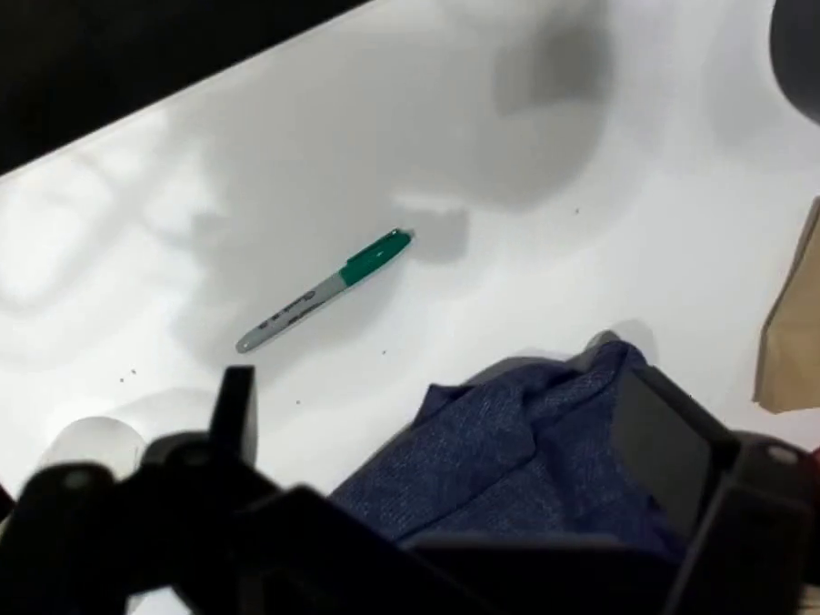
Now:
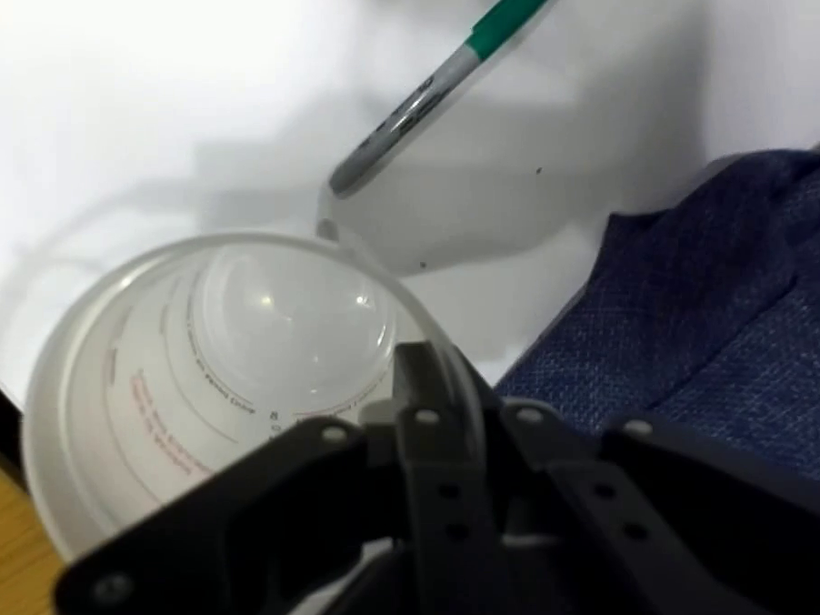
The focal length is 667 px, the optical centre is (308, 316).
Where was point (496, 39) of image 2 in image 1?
[360, 274]
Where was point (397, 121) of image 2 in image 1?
[287, 316]
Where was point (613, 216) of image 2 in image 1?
[432, 386]
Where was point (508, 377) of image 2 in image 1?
[349, 482]
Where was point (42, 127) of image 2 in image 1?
[33, 285]
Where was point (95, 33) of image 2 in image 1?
[82, 230]
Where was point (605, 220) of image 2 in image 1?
[427, 388]
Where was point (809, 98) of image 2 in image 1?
[571, 327]
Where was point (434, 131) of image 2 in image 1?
[315, 318]
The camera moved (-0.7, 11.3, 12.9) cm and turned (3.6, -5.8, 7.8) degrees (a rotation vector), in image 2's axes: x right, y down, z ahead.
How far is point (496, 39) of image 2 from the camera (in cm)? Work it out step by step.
Same point in image 1: (360, 274)
Lens distortion: small
Without the rotation = (360, 274) rotated by (-3.6, 5.8, -7.8) degrees = (425, 304)
Parallax in y = 304 − 39 = 265 px
Pixels from centre = 304 − 316 = -12 px
Depth = (focal length × move down − pixels from centre × move ahead) ÷ parallax = (667 × 11.3 − (-12) × 12.9) ÷ 265 = (7537.1 − (-154.8)) ÷ 265 = 7691.9 ÷ 265 = 29.0 cm
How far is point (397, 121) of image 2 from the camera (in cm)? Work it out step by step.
Same point in image 1: (287, 316)
Lens distortion: small
Without the rotation = (287, 316) rotated by (-3.6, 5.8, -7.8) degrees = (357, 356)
Parallax in y = 356 − 121 = 235 px
Pixels from centre = 356 − 316 = 40 px
Depth = (focal length × move down − pixels from centre × move ahead) ÷ parallax = (667 × 11.3 − 40 × 12.9) ÷ 235 = (7537.1 − 516) ÷ 235 = 7021.1 ÷ 235 = 29.9 cm
